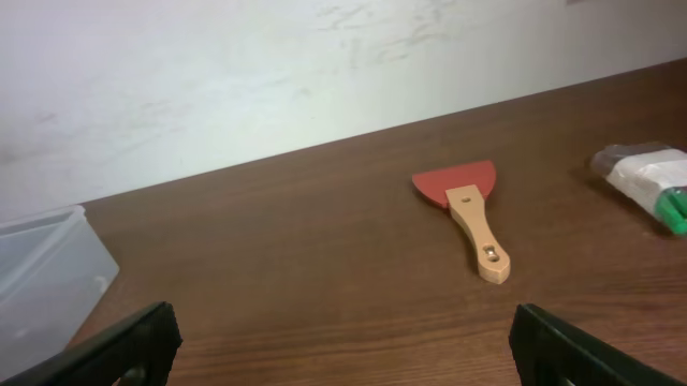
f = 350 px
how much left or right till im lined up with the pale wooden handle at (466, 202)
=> right by 131 millimeters
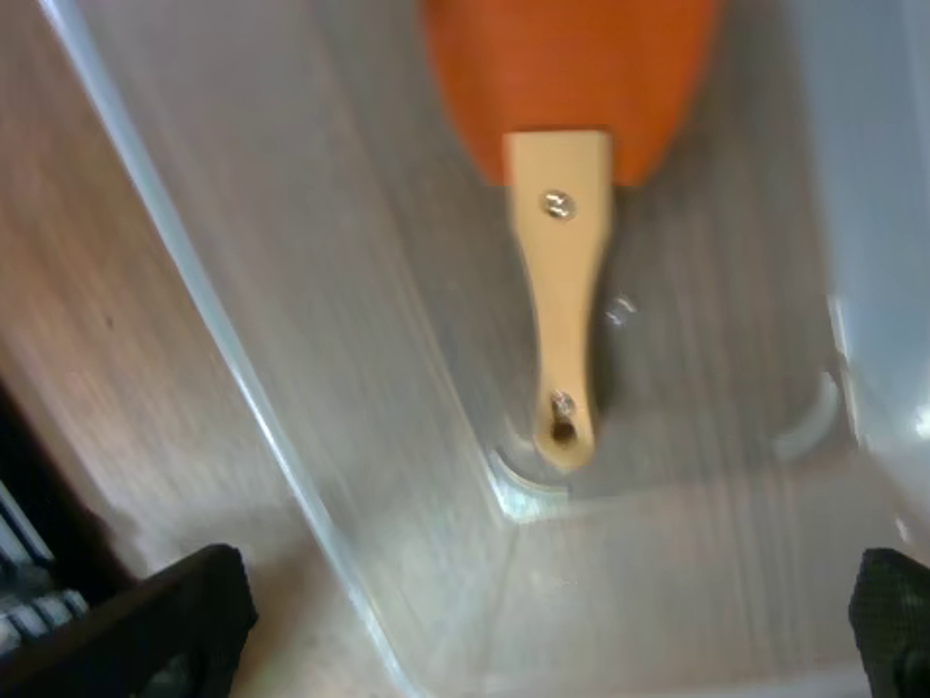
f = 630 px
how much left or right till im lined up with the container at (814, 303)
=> right by 103 millimeters
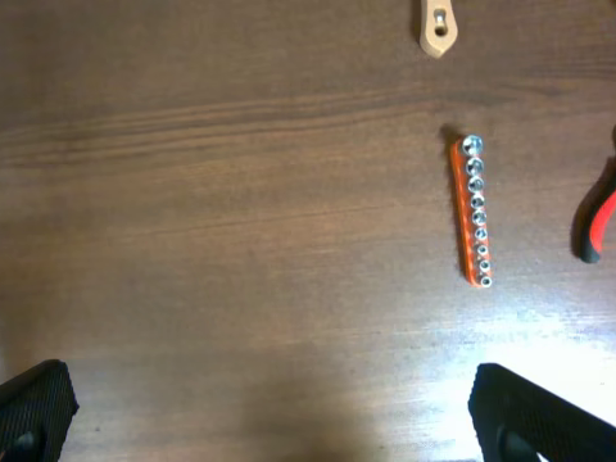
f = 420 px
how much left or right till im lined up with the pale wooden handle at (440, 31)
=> right by 137 millimeters
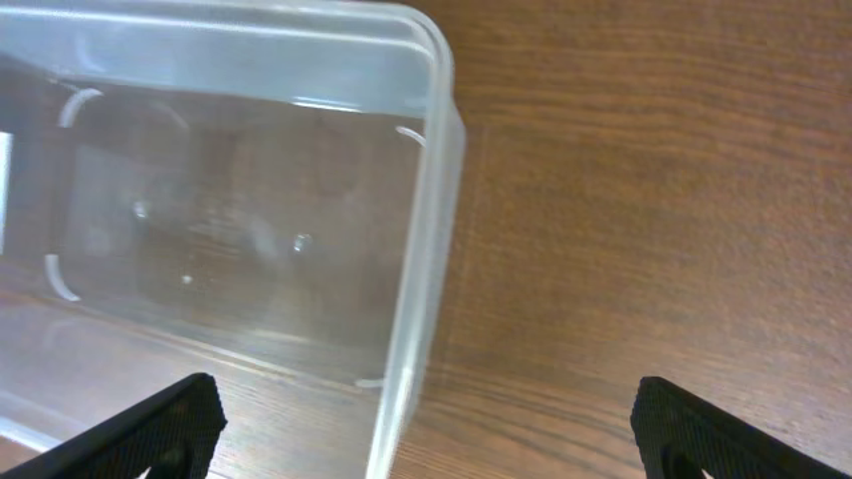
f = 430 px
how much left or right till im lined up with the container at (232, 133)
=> left by 121 millimeters
